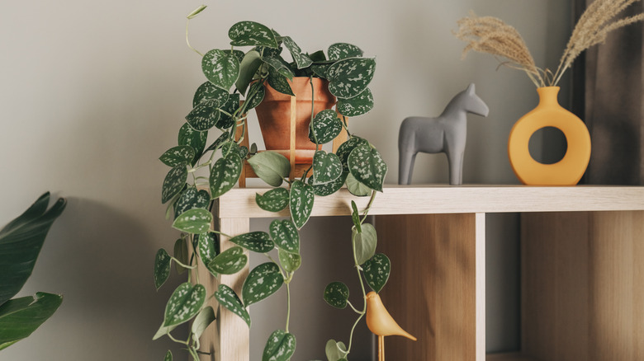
Query: What depth would a depth sensor at the camera report for the silver-speckled leaf at column 350, row 76? A rough figure will do.
Result: 822 millimetres
Query: In this picture, how far from the camera is the gray horse figurine at column 439, row 135? A rough figure will do.
Result: 1067 millimetres
Query: distance from the variegated green leaf at column 252, row 35 to the silver-speckled leaf at column 350, row 76? A rough figure will do.
Result: 138 millimetres
Query: Is the distance from the camera to the yellow ceramic vase smaller than the distance from the camera to the variegated green leaf at column 252, row 35? True or false?
Result: false
Query: In three-dimensional space, how far apart are the yellow ceramic vase at column 572, row 137 and the gray horse figurine at column 439, row 135? A rough figure will do.
Result: 248 millimetres
Query: What is the depth value of the spot at column 90, row 101? A rough figure will do.
Result: 1110 millimetres
